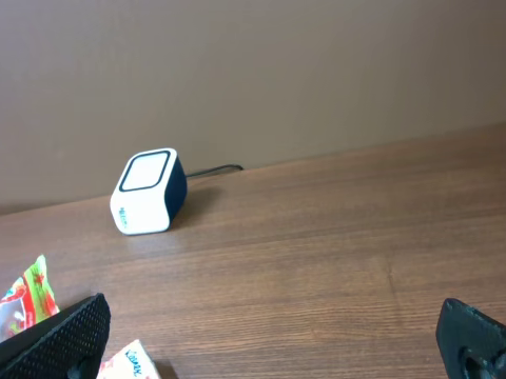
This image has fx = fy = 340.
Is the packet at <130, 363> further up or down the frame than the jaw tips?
Down
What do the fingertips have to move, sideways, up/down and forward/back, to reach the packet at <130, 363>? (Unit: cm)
11.3 centimeters to the left, then 16.5 centimeters down, then 11.2 centimeters forward
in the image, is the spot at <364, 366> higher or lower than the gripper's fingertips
Lower
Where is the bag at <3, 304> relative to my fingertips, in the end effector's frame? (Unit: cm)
27.3 centimeters to the left, then 17.8 centimeters down, then 18.8 centimeters forward
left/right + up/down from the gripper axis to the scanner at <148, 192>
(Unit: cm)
18.1 centimeters to the left, then 13.6 centimeters down
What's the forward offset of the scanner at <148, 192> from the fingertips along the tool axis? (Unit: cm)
About 36.8 centimeters
